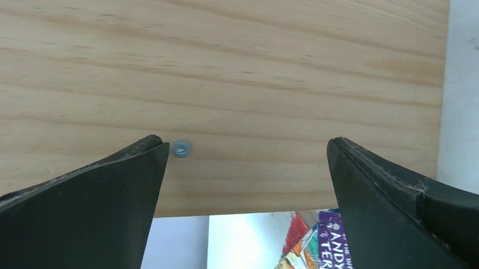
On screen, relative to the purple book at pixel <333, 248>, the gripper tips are higher.
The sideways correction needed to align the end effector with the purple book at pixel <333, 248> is 7.4 cm to the right.
